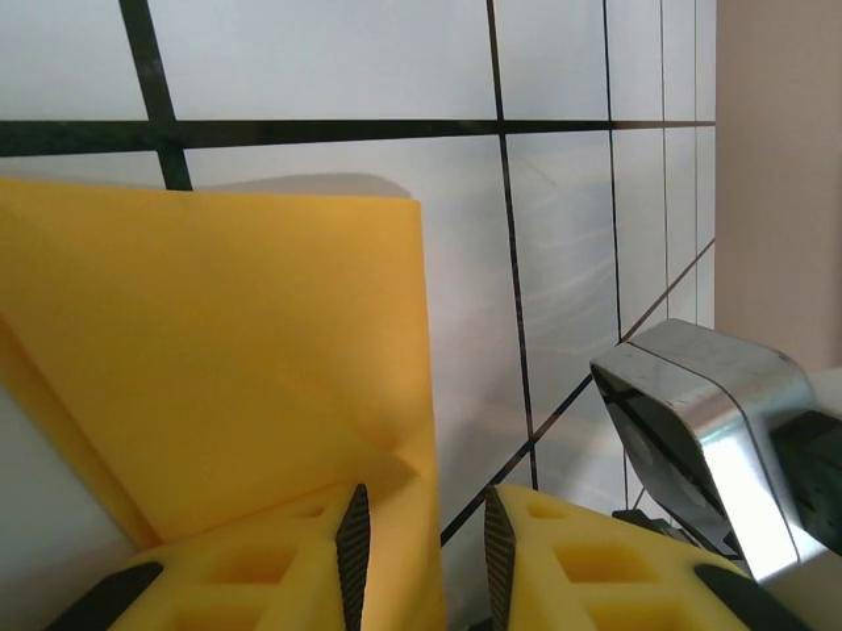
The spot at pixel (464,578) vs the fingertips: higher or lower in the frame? Lower.
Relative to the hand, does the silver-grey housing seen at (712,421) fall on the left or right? Right.
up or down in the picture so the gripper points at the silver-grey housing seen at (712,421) Up.
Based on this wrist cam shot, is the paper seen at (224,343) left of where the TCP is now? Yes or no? Yes.
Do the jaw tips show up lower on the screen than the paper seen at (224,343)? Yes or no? Yes.
